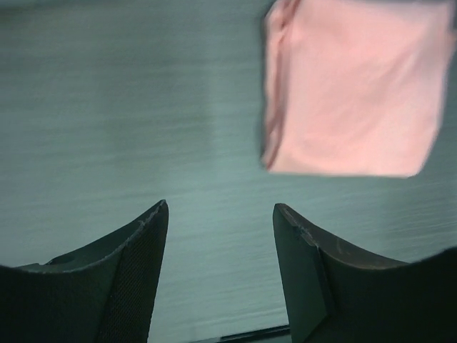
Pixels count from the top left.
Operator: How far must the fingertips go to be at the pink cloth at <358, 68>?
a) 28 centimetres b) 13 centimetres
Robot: a
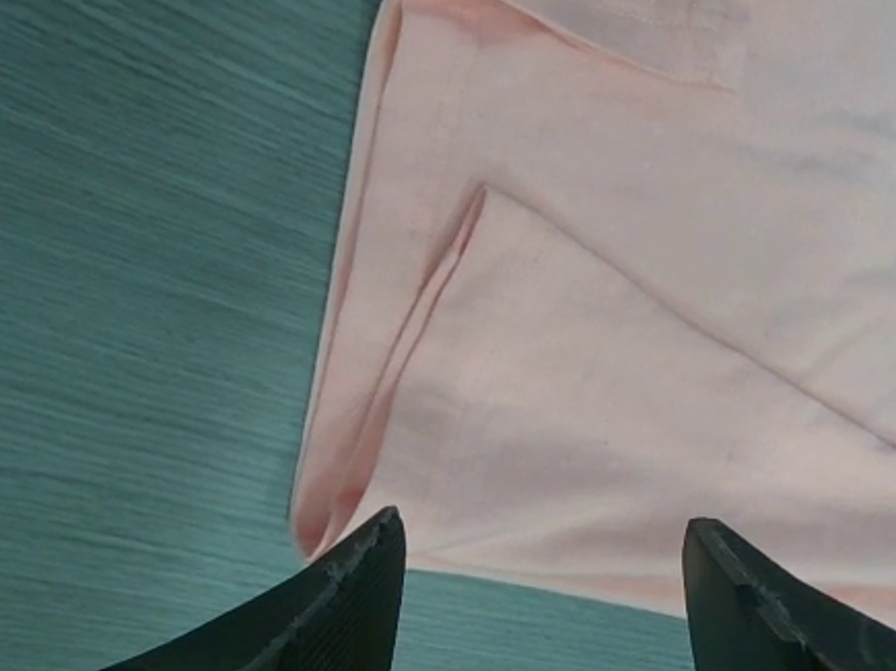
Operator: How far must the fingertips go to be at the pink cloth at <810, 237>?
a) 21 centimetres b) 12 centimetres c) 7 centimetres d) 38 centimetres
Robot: a
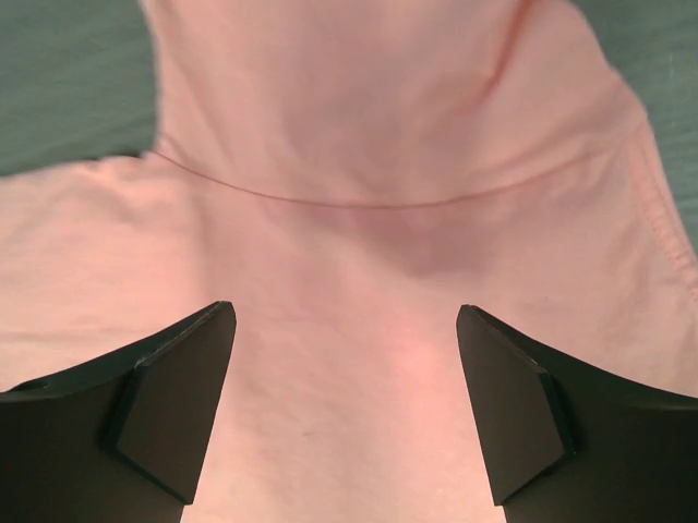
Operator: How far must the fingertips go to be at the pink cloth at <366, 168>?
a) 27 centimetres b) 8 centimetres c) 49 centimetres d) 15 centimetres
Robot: b
